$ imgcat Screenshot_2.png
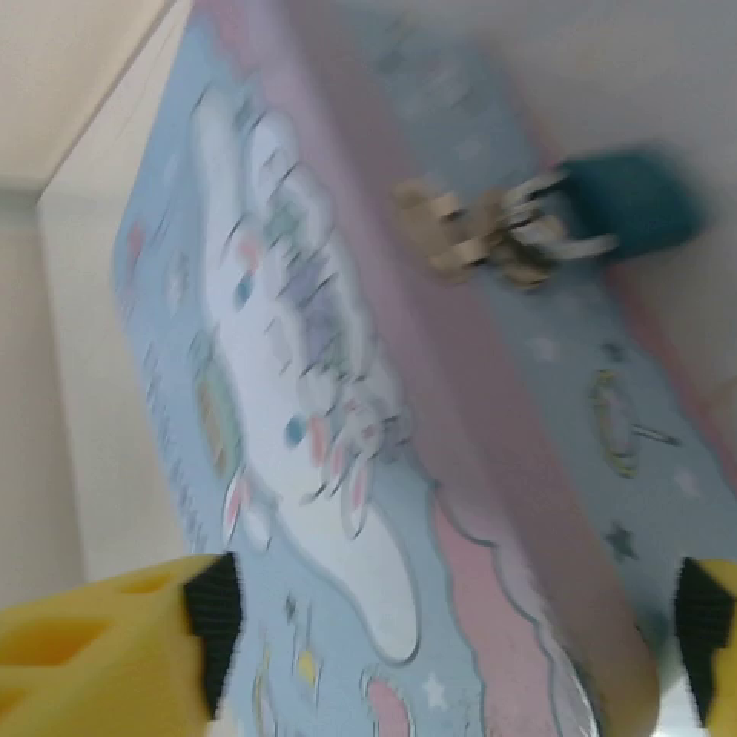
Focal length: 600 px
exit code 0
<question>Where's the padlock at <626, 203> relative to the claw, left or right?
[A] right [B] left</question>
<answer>[A] right</answer>
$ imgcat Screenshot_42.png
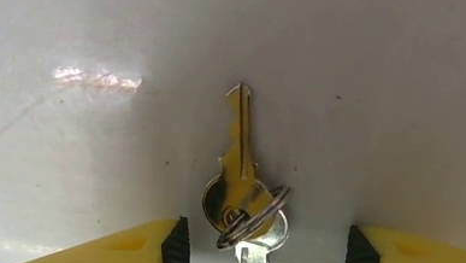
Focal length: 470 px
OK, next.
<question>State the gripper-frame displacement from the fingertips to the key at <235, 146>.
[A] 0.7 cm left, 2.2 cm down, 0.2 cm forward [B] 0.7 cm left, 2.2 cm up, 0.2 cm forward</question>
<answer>[B] 0.7 cm left, 2.2 cm up, 0.2 cm forward</answer>
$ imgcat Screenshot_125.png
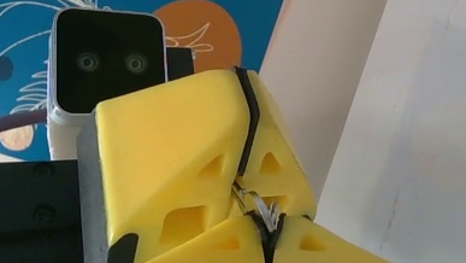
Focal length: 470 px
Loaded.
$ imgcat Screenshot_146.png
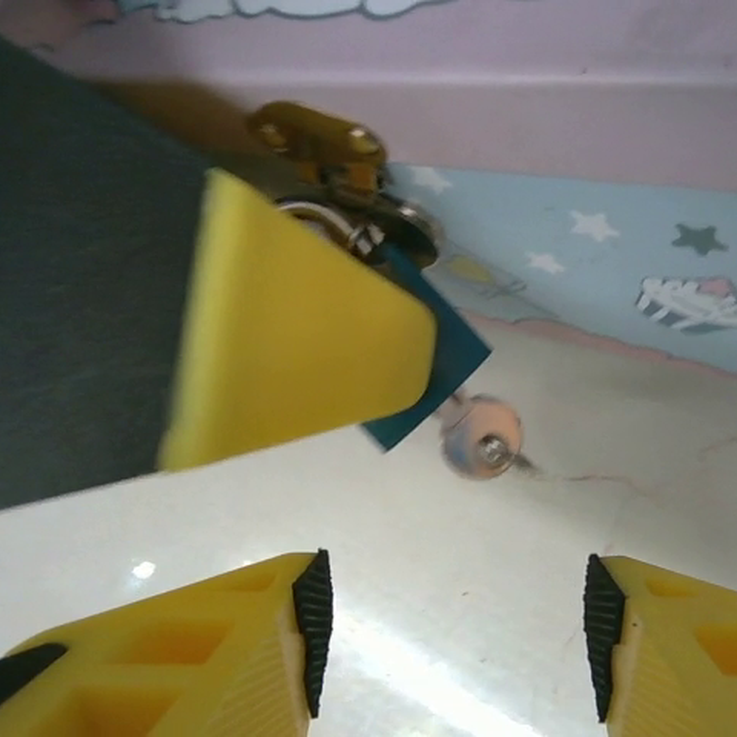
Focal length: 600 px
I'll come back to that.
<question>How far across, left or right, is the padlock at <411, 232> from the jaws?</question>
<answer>0.8 cm left</answer>
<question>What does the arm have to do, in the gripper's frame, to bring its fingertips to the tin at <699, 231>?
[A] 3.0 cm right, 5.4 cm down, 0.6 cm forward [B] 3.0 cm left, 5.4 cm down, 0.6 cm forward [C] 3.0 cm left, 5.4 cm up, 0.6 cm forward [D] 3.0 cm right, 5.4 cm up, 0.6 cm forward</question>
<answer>[D] 3.0 cm right, 5.4 cm up, 0.6 cm forward</answer>
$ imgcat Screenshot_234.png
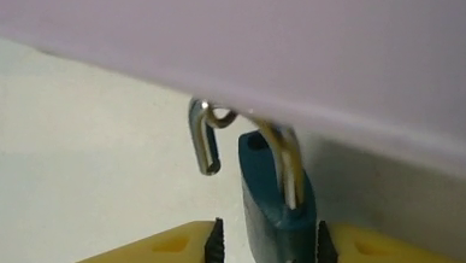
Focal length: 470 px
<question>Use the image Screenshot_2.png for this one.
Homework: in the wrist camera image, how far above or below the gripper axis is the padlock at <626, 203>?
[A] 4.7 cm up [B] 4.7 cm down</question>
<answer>[A] 4.7 cm up</answer>
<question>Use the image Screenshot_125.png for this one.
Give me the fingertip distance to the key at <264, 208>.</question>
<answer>0.8 cm</answer>
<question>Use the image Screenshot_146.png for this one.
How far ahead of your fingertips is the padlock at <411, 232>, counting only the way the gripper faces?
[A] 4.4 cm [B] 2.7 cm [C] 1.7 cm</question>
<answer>[B] 2.7 cm</answer>
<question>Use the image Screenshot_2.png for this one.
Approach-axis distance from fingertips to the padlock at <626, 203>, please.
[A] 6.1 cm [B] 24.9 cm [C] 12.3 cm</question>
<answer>[A] 6.1 cm</answer>
